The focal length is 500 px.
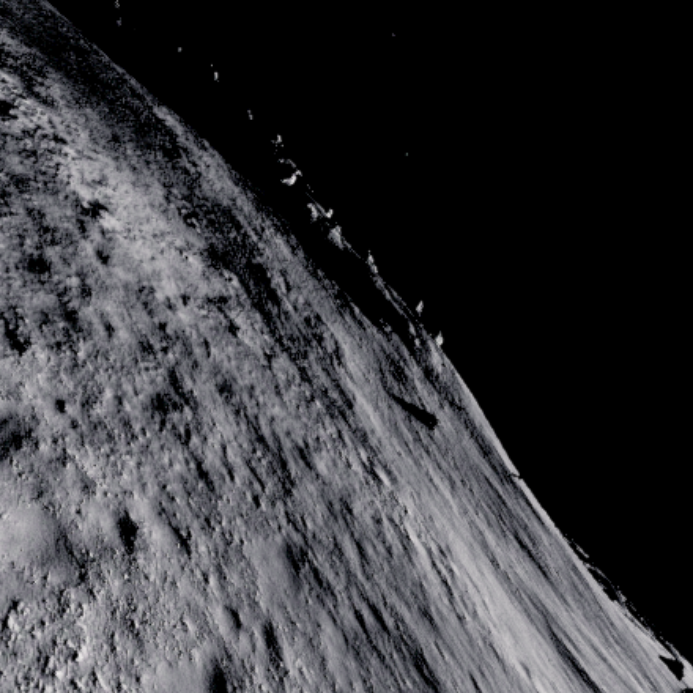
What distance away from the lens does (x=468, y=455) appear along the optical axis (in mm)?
50084

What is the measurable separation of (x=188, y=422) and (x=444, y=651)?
882 centimetres

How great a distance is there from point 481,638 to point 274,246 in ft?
110

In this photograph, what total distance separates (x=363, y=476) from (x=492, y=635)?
6.95 m

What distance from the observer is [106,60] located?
4241cm

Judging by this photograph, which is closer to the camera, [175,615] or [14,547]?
[14,547]

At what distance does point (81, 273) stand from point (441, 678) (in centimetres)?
1279

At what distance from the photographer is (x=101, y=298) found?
11841 mm

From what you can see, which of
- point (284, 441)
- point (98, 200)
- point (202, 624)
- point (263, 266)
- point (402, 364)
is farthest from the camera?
point (402, 364)

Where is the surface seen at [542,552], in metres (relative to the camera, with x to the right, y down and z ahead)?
(18.09, 19.31, 48.18)

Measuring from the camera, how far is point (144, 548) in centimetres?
640

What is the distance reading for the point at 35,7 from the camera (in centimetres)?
3614

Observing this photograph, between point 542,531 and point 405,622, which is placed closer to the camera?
point 405,622

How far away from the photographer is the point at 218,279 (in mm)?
24005

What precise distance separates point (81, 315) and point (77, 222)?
19.0 feet

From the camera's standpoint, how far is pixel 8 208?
11243 mm

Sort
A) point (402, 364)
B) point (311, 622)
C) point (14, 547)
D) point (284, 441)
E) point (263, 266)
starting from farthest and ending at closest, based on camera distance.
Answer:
point (402, 364)
point (263, 266)
point (284, 441)
point (311, 622)
point (14, 547)

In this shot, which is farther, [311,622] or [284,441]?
[284,441]

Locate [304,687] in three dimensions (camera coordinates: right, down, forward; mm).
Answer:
(-615, 4939, 7016)

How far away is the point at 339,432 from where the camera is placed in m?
21.1

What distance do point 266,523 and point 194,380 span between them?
456 centimetres

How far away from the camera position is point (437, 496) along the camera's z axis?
2879 cm

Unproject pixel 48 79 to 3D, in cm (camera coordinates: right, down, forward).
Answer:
(-1567, -1393, 2568)
